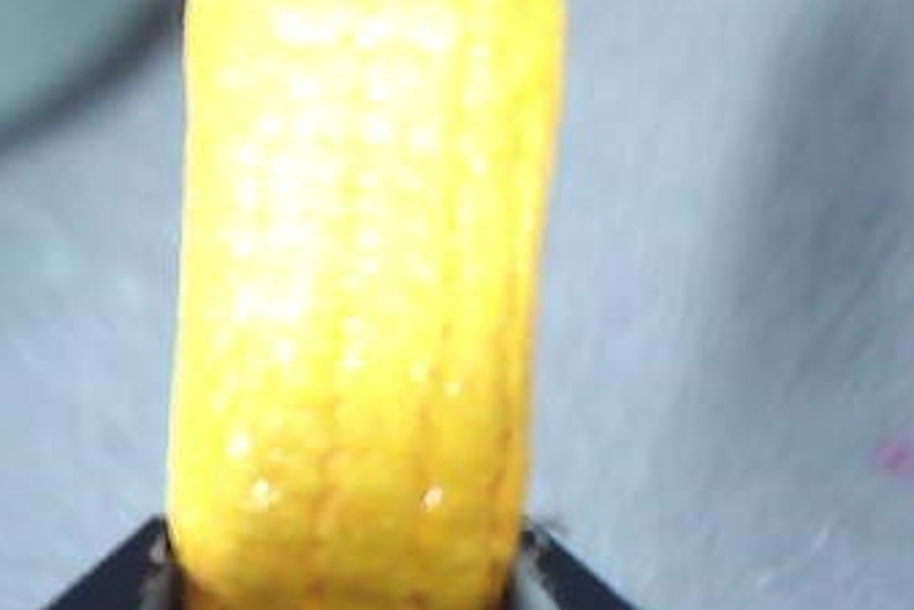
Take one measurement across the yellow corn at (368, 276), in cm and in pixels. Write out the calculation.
True span ≈ 3.5 cm
Edges: (183, 269), (533, 283)
Span in pixels = √((533 - 183)² + (283 - 269)²) = 350 px
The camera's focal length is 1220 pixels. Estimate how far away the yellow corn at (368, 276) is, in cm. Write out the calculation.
Distance = focal length × true span / span in pixels = 1220 × 3.5 / 350 = 12.2 cm
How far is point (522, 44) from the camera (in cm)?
11.6
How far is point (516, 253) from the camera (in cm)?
11.8
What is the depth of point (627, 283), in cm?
32.3
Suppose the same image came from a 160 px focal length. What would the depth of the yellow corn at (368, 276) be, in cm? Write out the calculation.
Distance = focal length × true span / span in pixels = 160 × 3.5 / 350 = 1.6 cm
